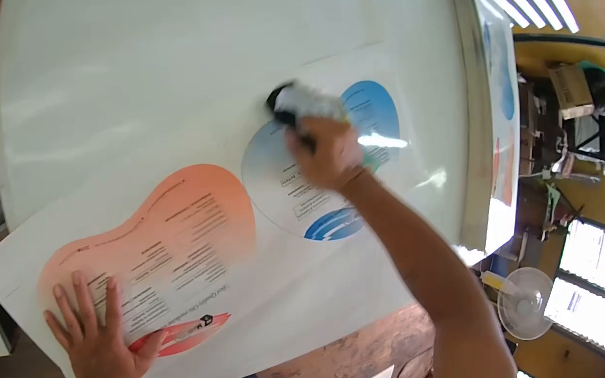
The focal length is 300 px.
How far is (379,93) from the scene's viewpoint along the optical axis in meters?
0.482

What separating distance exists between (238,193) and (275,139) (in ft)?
0.282

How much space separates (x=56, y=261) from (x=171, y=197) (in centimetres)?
16.2

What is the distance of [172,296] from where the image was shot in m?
0.336

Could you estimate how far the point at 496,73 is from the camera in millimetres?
617

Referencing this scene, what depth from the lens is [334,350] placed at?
161.2 cm

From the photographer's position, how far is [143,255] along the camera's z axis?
311 mm

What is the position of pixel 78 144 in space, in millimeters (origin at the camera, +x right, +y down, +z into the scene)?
(-230, -58, 250)

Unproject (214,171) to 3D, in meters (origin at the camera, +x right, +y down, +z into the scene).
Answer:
(-0.105, -0.022, 0.350)

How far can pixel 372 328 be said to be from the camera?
1.711 m

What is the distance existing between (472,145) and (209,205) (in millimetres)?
636

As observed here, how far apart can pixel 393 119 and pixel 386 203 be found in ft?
0.676

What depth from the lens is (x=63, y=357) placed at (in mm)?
243

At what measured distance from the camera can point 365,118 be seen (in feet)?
1.531

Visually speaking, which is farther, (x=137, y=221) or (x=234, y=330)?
(x=234, y=330)

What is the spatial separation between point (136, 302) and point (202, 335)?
0.108 m

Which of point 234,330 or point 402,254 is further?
point 234,330

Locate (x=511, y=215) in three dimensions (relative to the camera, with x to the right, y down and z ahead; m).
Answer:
(0.683, 0.051, 0.799)

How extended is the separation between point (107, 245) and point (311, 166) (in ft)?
0.873

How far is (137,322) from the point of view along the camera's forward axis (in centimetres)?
31.3
